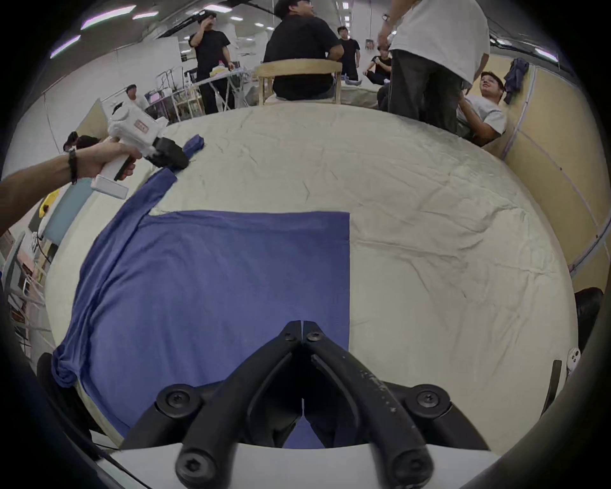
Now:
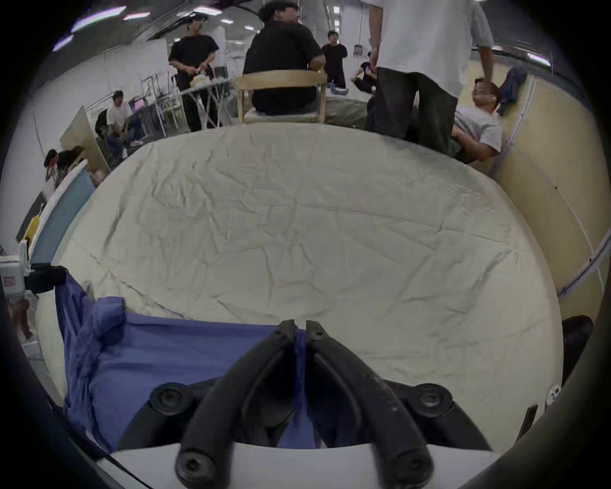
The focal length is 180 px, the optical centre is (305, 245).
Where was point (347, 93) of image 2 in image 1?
[360, 84]
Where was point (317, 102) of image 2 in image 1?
[334, 90]
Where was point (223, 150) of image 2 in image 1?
[252, 121]
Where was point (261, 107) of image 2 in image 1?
[281, 93]
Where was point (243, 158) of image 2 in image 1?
[273, 125]
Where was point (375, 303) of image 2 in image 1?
[399, 214]
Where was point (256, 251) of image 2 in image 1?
[292, 177]
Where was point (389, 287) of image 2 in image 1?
[409, 205]
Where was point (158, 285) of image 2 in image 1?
[195, 207]
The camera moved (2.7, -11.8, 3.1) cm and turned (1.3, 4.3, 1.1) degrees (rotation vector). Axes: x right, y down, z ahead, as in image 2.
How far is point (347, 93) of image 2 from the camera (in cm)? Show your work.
Same point in image 1: (360, 84)
Lens distortion: too large to triangulate
Estimated depth ~ 130.8 cm
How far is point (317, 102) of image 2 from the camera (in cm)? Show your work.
Same point in image 1: (334, 90)
Lens distortion: too large to triangulate
Estimated depth ~ 86.8 cm
